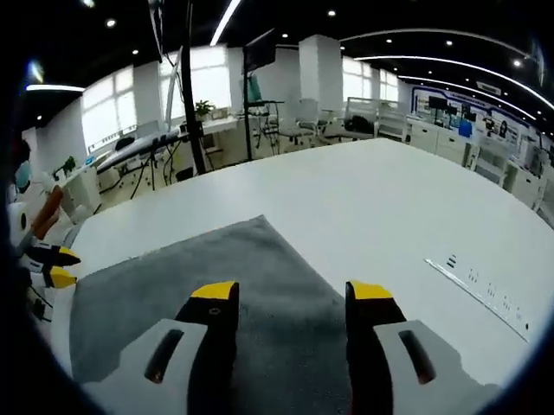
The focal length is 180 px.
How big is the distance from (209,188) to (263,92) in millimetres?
4509

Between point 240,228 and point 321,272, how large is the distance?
12.5cm

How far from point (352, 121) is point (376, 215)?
225.7cm

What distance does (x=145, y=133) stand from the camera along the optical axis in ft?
7.926

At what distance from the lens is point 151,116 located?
10.424ft

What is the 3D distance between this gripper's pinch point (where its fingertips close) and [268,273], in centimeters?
6.1

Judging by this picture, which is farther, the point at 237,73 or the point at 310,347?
the point at 237,73

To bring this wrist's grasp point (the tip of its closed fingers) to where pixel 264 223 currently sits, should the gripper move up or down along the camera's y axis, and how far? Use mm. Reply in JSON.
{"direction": "up", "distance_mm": 26}

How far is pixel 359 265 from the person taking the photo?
178 millimetres

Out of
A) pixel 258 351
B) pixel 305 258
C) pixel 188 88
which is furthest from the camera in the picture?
pixel 188 88

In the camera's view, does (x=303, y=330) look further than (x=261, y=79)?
No

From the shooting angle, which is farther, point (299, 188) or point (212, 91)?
point (212, 91)

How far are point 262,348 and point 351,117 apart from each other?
103.23 inches

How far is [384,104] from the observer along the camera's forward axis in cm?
204.3

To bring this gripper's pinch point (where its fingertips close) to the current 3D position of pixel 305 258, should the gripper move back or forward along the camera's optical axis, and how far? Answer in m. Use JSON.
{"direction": "forward", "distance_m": 0.068}

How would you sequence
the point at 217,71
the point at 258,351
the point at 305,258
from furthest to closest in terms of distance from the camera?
the point at 217,71 > the point at 305,258 > the point at 258,351

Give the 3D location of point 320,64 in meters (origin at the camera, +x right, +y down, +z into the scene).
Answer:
(0.760, -3.061, 3.179)

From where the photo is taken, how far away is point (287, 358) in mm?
101

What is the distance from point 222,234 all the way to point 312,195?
0.160 metres

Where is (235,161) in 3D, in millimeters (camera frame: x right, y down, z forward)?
(-837, -683, 2919)

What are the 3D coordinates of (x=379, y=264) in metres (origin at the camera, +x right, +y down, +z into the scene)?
(0.102, 0.069, 0.175)

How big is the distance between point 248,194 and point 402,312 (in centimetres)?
29.3

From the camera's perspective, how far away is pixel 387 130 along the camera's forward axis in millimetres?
2144

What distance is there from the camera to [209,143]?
355.4cm

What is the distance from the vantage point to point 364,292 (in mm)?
85

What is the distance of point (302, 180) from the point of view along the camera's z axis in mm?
366

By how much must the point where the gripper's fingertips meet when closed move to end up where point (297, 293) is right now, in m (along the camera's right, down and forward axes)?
(-0.001, 0.030, 0.029)
